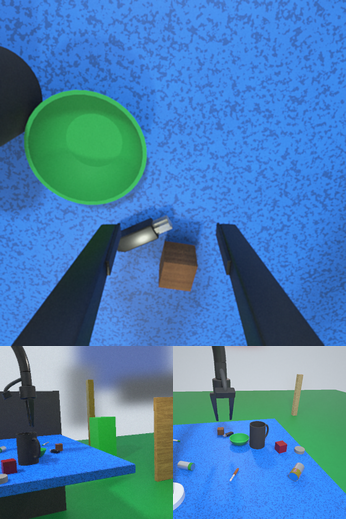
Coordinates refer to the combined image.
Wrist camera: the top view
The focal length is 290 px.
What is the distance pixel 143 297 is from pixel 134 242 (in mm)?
84

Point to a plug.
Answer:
[143, 233]

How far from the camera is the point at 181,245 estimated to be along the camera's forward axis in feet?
0.928

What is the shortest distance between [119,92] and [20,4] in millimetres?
88

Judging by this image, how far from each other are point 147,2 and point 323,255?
0.281 meters

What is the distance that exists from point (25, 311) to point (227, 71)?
12.66 inches

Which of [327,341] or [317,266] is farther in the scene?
[327,341]

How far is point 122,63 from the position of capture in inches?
8.61

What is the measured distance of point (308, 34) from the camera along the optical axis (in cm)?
21.3

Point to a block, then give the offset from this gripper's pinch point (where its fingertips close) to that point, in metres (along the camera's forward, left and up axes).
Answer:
(177,266), offset (0.121, -0.006, -0.057)

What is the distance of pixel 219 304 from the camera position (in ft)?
1.053

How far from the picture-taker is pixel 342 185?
0.264 m

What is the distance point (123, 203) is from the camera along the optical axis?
267 millimetres

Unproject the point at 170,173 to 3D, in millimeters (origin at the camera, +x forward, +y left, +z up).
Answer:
(256, 2, -1)

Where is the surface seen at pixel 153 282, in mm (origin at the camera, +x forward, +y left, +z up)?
(306, 20, -115)

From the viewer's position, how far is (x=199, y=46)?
0.215 metres

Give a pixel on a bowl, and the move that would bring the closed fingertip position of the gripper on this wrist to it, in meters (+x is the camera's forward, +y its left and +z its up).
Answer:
(85,147), offset (0.102, 0.070, 0.048)

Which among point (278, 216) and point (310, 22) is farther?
point (278, 216)

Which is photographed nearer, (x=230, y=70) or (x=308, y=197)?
(x=230, y=70)

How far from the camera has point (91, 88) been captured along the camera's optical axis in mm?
225
